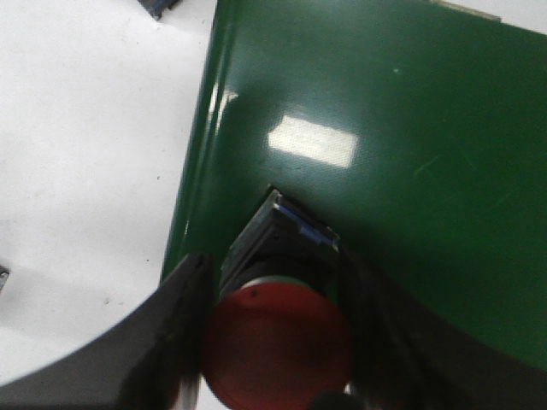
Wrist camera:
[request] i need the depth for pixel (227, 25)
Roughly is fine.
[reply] About 16 centimeters
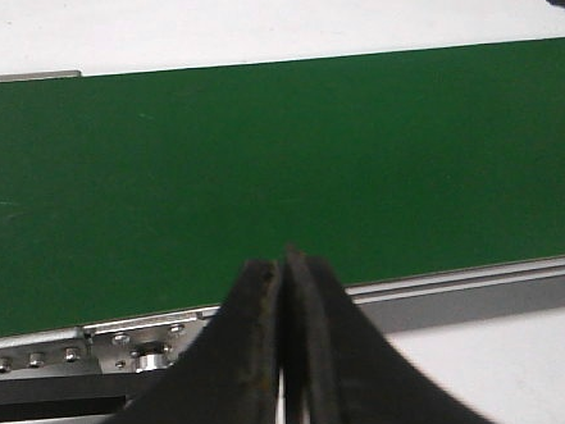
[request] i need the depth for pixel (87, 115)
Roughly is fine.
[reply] About 34 centimeters
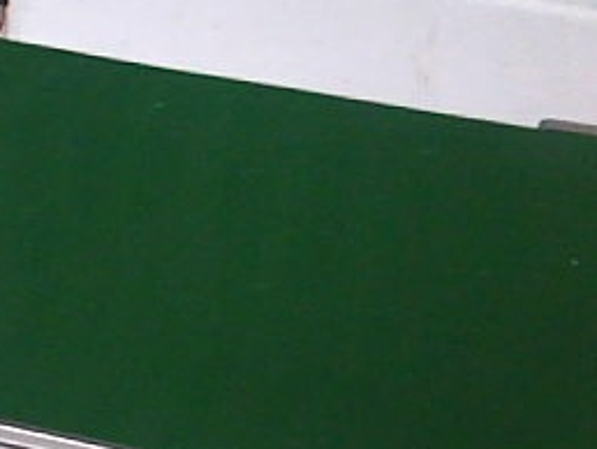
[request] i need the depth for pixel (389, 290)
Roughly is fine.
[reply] About 35 centimeters
